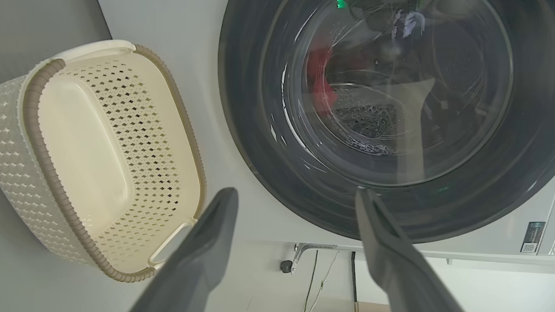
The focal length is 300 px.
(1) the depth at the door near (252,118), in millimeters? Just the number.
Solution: 417
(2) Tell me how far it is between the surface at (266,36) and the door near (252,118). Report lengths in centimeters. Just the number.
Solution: 10.8
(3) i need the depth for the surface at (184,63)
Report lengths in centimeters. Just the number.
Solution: 43.4
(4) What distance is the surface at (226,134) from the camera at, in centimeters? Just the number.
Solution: 46.8
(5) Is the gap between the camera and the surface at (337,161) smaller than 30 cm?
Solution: No.
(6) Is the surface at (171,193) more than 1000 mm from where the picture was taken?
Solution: No.
